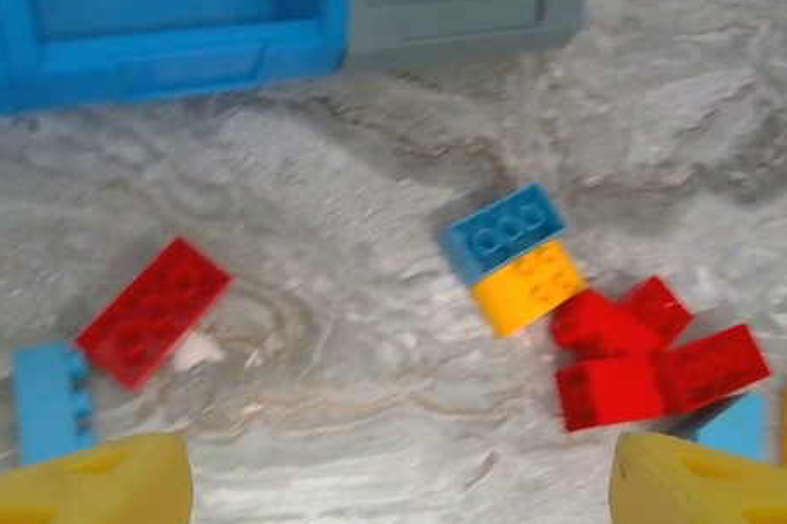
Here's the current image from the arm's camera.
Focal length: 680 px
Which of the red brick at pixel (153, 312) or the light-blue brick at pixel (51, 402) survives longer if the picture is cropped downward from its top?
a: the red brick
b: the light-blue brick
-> b
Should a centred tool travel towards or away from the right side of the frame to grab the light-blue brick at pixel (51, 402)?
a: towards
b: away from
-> b
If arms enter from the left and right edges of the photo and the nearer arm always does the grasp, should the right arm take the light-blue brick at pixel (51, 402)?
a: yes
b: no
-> b
